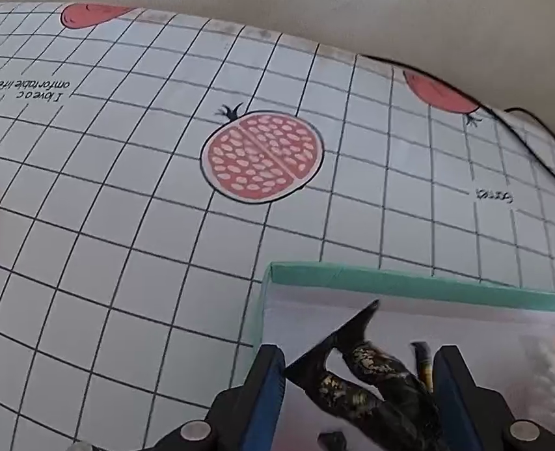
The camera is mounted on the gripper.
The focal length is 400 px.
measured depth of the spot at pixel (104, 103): 22.3cm
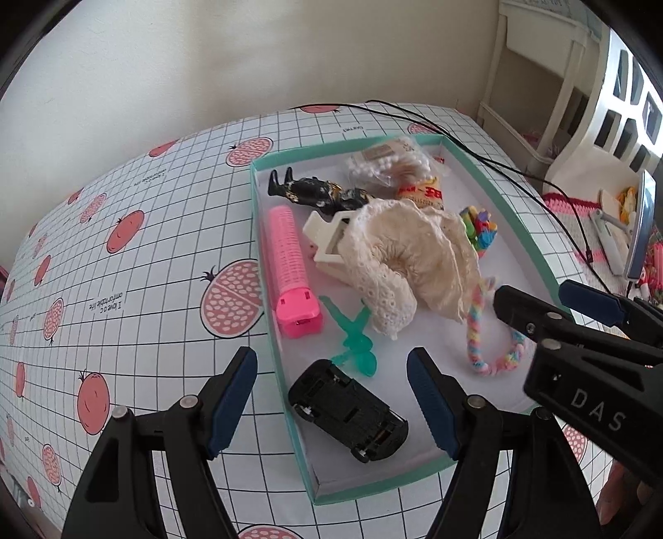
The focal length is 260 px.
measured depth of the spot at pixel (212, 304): 19.5cm
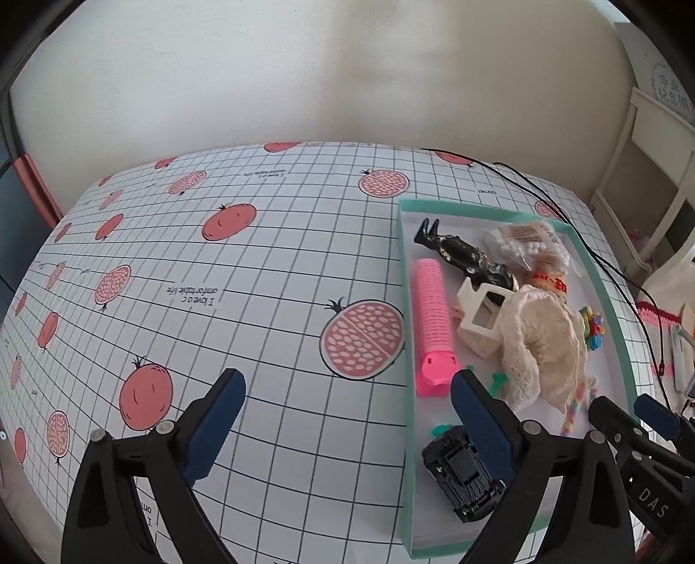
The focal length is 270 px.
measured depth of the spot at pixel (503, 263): 20.9cm
